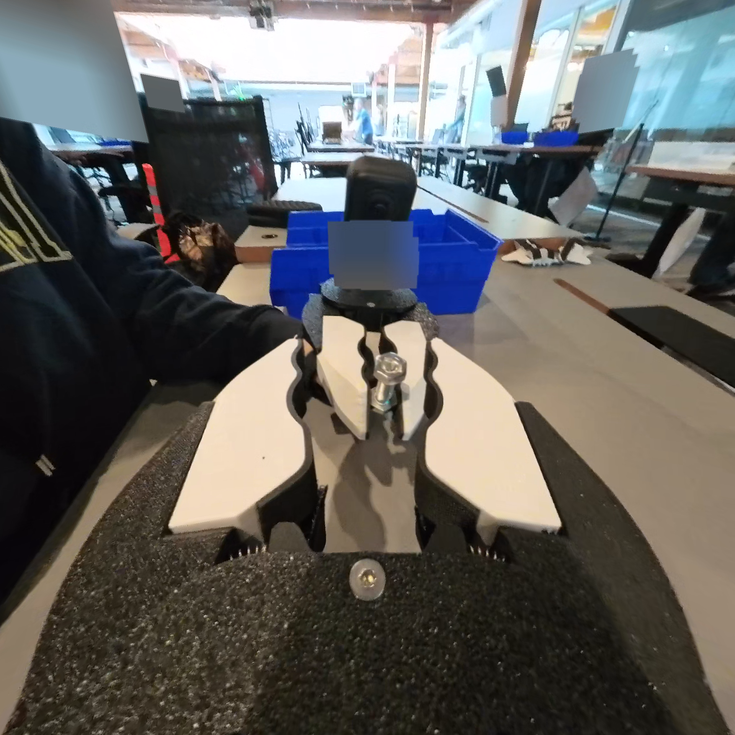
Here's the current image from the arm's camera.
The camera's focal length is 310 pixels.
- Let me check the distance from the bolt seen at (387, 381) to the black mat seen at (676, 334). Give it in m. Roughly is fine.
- 0.48 m or so.
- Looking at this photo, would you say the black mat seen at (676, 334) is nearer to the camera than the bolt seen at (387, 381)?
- No
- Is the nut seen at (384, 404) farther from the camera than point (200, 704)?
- Yes
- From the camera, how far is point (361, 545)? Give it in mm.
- Its depth is about 196 mm.
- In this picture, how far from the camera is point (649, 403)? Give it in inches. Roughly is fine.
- 12 in, roughly.
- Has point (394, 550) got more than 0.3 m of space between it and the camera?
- No
